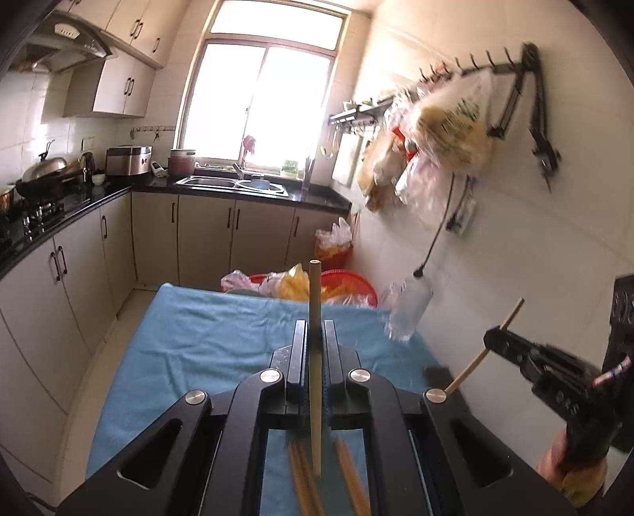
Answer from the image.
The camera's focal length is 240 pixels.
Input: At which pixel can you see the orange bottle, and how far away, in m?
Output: I can't tell, because I don't see any orange bottle.
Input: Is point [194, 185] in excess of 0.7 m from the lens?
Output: Yes.
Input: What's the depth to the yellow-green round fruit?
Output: This image doesn't seem to have a yellow-green round fruit in it.
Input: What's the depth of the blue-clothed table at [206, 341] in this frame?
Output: 0.44 m.
